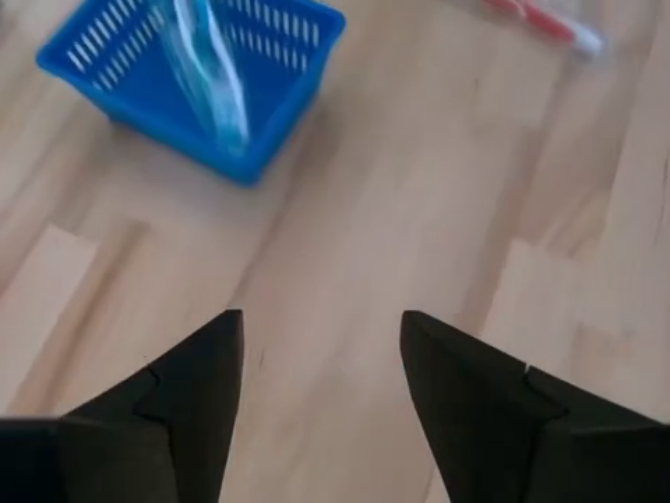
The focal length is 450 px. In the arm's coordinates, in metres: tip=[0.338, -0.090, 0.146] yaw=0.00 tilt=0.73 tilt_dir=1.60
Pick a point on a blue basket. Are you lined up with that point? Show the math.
Blue basket: pixel (144, 92)
Going straight down, the gripper lands at: (311, 392)
Error right in the picture ≈ -0.112 m
Error up in the picture ≈ 0.201 m
Picture right, in the arm's axes = (cos(yaw), sin(yaw)) = (cos(0.00), sin(0.00)) = (1.000, 0.000)
Picture up, in the arm's axes = (-sin(yaw), cos(yaw)) = (0.000, 1.000)
Move = error right * picture right + error up * picture up = -0.112 * (1.000, 0.000) + 0.201 * (0.000, 1.000) = (-0.112, 0.201) m
Goal = tip + move = (0.338, -0.090) + (-0.112, 0.201) = (0.226, 0.111) m
Length of the move = sqrt((-0.112)^2 + 0.201^2) = 0.230 m
Lined up (within 0.02 m)? 0.230 >= 0.02, so no
